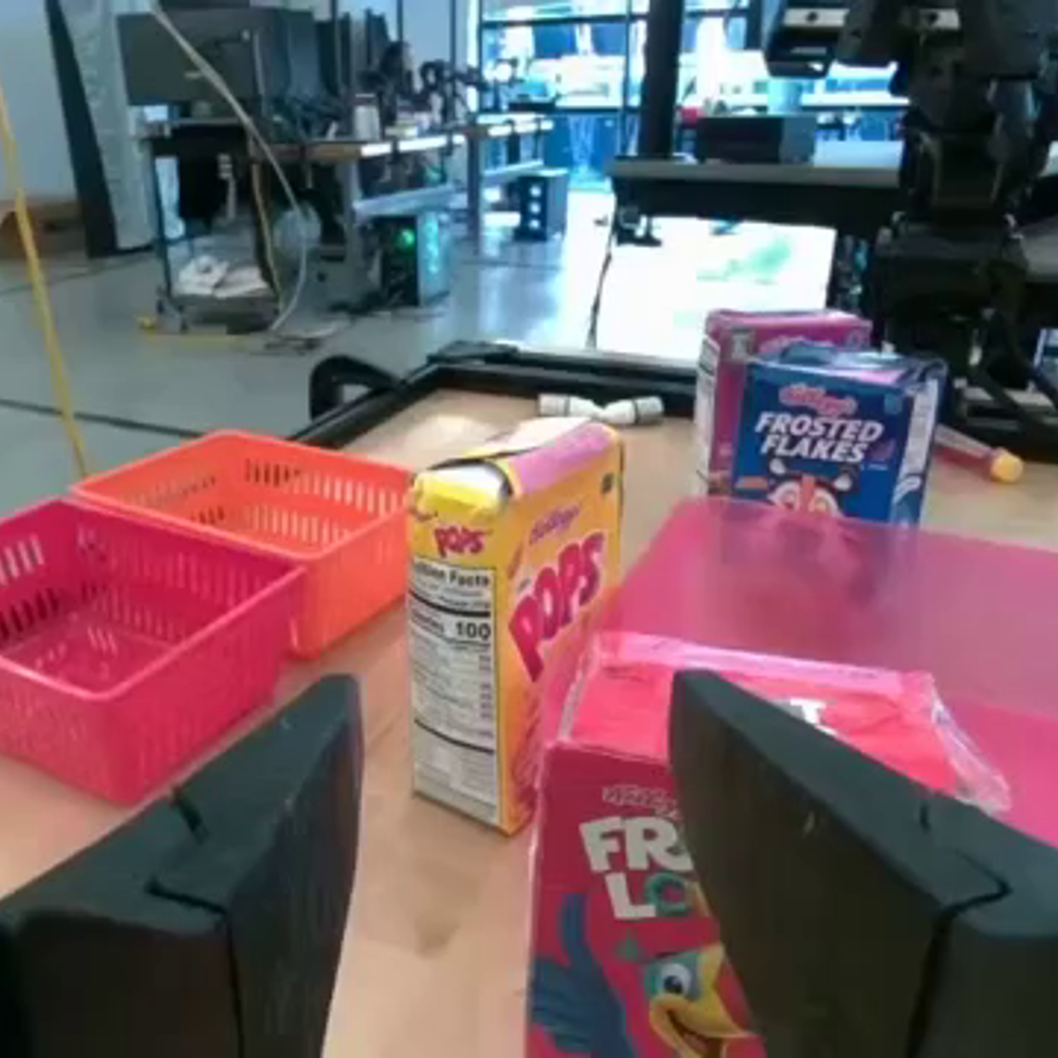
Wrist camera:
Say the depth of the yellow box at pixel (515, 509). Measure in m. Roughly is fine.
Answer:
I'd estimate 0.28m.
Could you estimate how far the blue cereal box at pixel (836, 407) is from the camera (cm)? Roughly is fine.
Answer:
Looks like 39cm.
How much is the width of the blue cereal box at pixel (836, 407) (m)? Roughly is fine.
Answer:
Something like 0.08m.
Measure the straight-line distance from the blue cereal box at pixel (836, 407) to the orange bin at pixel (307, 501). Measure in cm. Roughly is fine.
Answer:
My estimate is 26cm.
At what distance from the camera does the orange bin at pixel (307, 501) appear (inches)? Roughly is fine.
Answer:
Roughly 20in.
